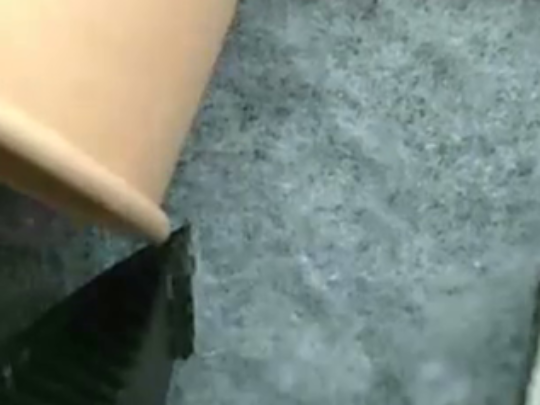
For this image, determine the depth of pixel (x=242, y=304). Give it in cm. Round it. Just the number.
14
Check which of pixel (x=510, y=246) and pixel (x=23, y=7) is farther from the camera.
pixel (x=510, y=246)
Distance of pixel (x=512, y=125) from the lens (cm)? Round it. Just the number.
14
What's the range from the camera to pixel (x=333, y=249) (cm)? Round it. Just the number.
14
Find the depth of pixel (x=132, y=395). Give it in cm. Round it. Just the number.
10
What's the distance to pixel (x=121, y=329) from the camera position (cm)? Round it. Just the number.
10
